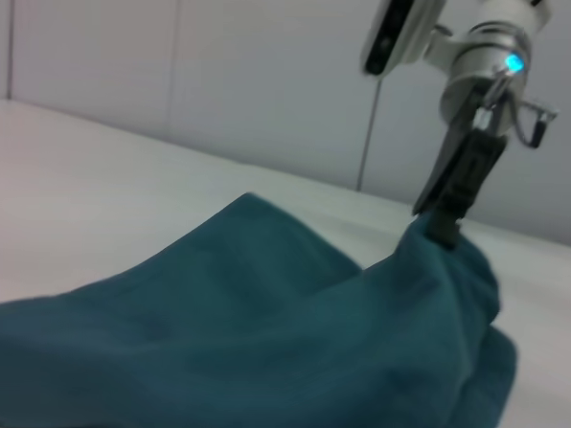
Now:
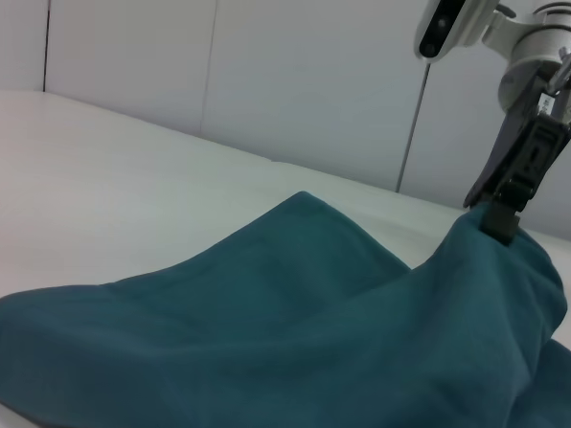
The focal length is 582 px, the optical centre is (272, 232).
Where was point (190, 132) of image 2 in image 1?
[155, 136]
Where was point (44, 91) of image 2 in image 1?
[9, 98]
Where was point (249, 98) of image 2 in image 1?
[213, 101]
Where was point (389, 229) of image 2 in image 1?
[345, 227]
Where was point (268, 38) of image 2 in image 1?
[230, 43]
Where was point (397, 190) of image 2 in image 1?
[358, 187]
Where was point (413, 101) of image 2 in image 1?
[369, 104]
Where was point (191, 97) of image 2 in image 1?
[155, 101]
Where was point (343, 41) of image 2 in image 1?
[302, 46]
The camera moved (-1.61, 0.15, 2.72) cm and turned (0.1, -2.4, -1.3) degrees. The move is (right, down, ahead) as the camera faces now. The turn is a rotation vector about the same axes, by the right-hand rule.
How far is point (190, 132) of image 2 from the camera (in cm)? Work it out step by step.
Same point in image 1: (155, 136)
Lens distortion: small
With the camera's turn undone = (155, 136) rotated by (-0.1, 2.4, 1.3) degrees = (182, 135)
Shift in x = 182 − 190 = -8 px, too small to triangulate
Estimated depth ≈ 107.2 cm
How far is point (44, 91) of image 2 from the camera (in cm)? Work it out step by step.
Same point in image 1: (9, 98)
Lens distortion: small
With the camera's turn undone = (9, 98) rotated by (-0.1, 2.4, 1.3) degrees = (41, 96)
Shift in y = 96 − 91 = 5 px, too small to triangulate
Estimated depth ≈ 121.5 cm
